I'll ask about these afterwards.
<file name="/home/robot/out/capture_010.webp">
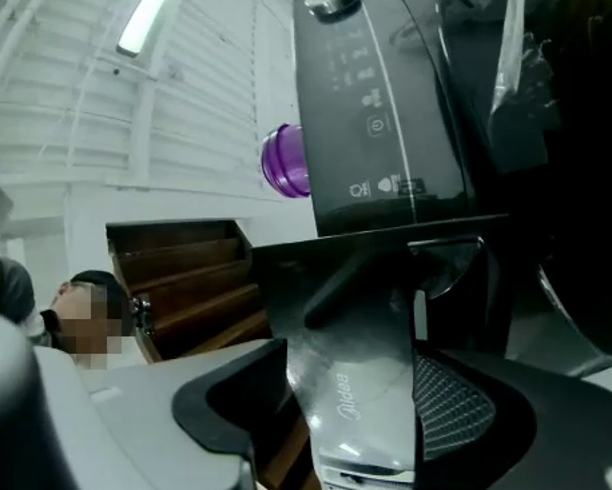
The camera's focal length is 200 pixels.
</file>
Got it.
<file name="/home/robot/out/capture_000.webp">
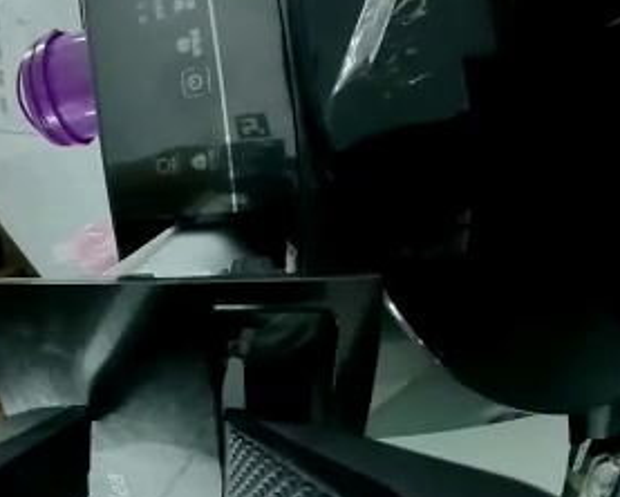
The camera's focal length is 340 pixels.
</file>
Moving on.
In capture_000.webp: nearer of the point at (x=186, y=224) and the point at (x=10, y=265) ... point at (x=186, y=224)
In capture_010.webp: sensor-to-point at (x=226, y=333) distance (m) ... 1.38
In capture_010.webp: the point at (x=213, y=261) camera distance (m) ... 1.77
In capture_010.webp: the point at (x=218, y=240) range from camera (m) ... 1.84
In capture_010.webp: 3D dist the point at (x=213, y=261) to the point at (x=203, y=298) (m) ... 0.39
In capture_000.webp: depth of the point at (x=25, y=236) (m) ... 1.41
